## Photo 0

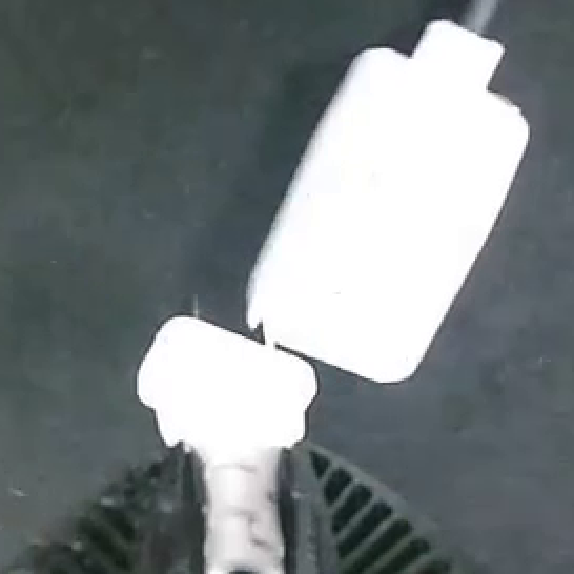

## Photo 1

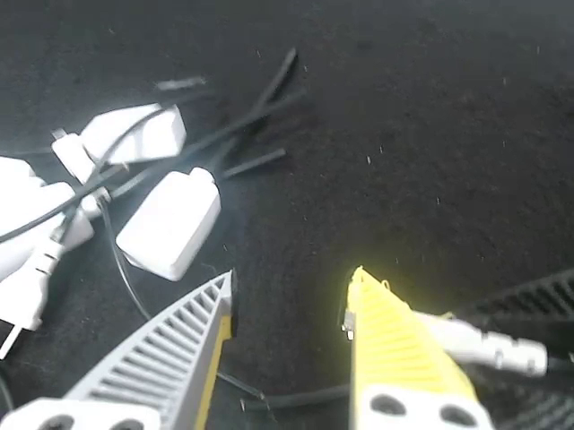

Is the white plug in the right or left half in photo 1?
left
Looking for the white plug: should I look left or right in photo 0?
right
